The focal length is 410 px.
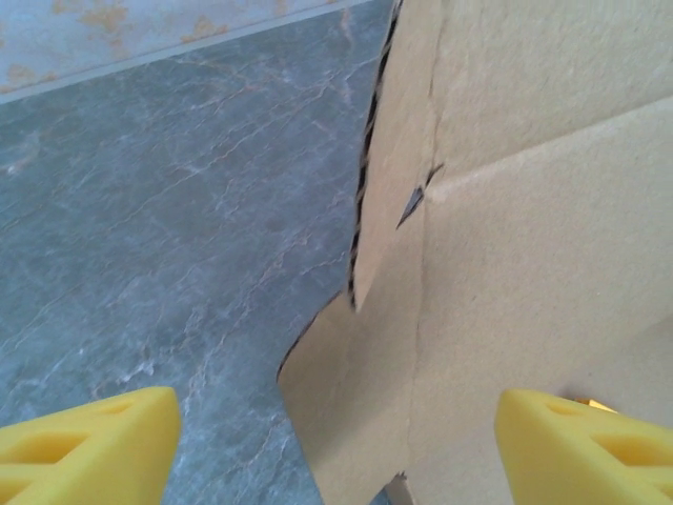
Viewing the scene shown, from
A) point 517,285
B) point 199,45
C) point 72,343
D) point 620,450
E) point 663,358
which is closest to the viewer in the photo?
point 620,450

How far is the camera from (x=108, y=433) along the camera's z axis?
6.8cm

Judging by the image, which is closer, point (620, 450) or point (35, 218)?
point (620, 450)

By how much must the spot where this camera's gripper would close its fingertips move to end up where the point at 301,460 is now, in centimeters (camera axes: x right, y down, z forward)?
(-1.9, 8.7, 14.9)

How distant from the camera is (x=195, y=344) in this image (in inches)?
10.05

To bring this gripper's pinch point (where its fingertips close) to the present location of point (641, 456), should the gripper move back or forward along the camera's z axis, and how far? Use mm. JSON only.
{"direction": "back", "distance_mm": 24}

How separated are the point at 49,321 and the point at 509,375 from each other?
260 millimetres

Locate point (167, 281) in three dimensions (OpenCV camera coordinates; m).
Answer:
(-0.105, 0.018, 0.266)

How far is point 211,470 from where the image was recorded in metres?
0.23

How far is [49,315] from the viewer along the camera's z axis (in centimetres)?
24.9

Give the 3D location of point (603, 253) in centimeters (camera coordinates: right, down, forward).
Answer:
(10.3, 0.0, 15.6)

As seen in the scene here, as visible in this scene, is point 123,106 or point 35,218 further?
point 123,106

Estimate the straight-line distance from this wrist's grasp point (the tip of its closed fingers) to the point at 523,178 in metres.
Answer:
0.07

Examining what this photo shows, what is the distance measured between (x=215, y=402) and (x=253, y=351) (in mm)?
37

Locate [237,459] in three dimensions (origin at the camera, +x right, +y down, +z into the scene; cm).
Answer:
(-5.4, 11.9, 23.7)

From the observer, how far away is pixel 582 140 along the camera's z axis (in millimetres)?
108

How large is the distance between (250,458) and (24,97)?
0.30 meters

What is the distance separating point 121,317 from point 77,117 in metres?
0.15

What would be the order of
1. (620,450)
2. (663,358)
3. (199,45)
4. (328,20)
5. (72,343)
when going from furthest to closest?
(328,20), (199,45), (663,358), (72,343), (620,450)

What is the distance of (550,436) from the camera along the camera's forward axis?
72mm

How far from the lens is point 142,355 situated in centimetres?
24.9

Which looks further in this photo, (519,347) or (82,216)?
(82,216)

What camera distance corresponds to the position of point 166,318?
0.847ft

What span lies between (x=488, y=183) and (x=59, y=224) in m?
0.27

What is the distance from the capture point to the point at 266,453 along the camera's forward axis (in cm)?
24.1

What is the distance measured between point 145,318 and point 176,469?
0.295 feet

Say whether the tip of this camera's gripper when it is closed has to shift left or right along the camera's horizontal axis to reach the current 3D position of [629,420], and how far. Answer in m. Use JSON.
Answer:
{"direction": "right", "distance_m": 0.052}
